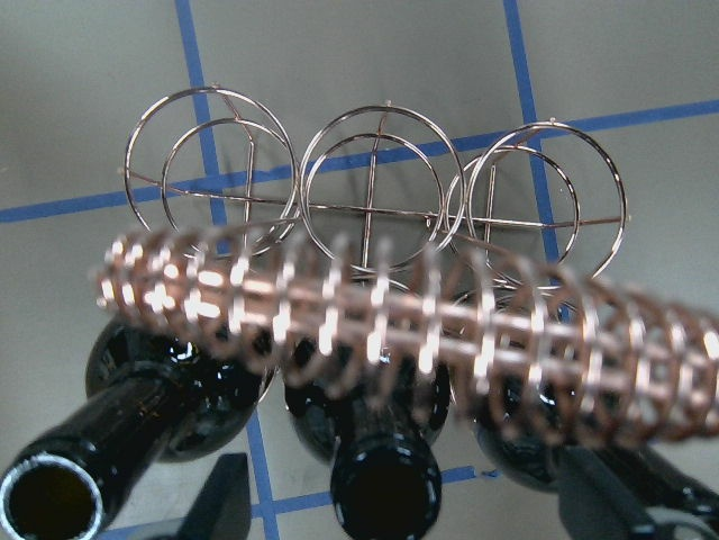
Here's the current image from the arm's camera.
The gripper must shift which way to line up with the bottle at (x=169, y=402), left or right? left
Up or down, in the image from the gripper's camera, to point the fingers at the bottle at (x=169, y=402)? up
